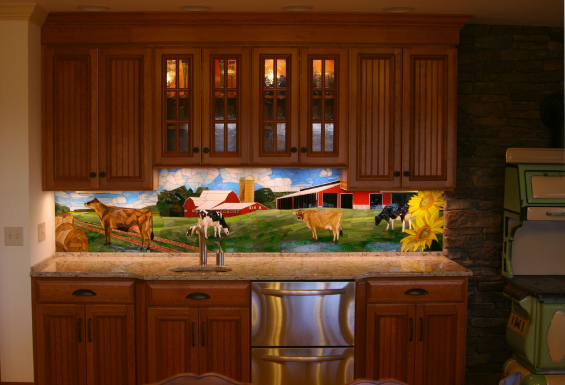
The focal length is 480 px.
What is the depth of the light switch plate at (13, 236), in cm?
312.7
